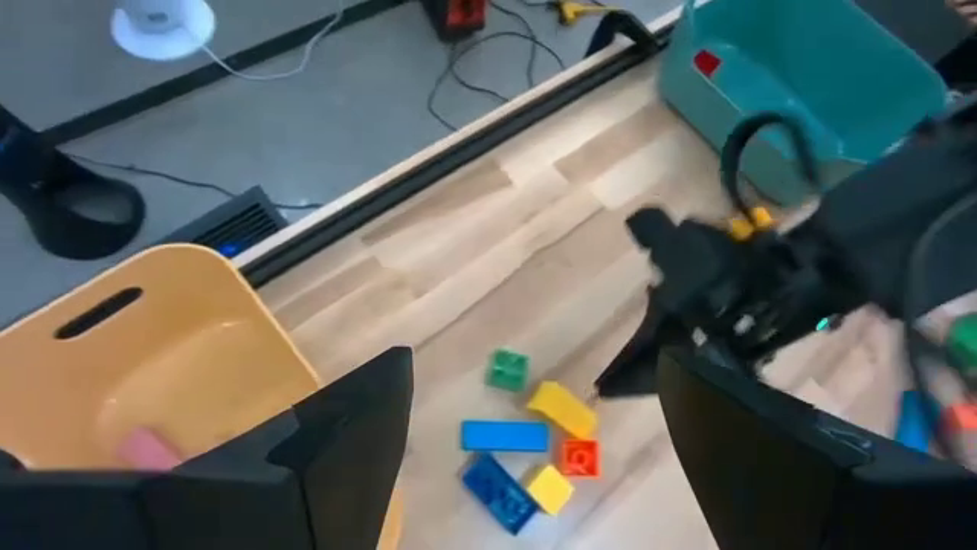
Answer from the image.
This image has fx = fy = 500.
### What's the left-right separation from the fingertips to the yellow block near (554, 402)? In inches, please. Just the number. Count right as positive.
1.8

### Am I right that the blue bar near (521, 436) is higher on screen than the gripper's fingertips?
no

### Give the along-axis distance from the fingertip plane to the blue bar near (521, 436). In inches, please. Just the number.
10.6

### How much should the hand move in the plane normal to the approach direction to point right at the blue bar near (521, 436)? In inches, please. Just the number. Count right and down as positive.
0.6, 8.9

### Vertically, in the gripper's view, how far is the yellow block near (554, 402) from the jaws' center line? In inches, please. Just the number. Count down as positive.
8.0

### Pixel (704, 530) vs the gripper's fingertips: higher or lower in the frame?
lower

